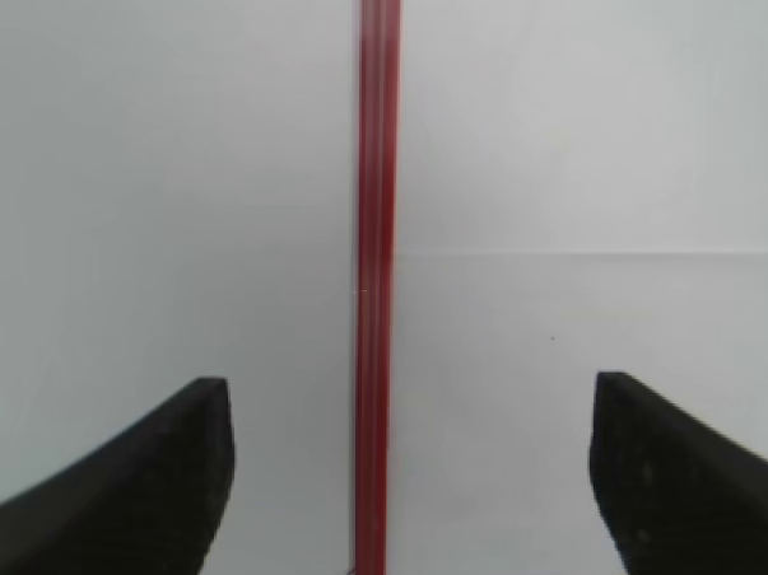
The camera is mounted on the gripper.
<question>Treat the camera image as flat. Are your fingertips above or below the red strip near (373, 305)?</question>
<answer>below</answer>
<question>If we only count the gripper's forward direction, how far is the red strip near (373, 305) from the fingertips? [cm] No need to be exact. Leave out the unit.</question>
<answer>7</answer>
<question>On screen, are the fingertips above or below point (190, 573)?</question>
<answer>above</answer>
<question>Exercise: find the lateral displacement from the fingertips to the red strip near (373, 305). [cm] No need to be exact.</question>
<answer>left: 1</answer>
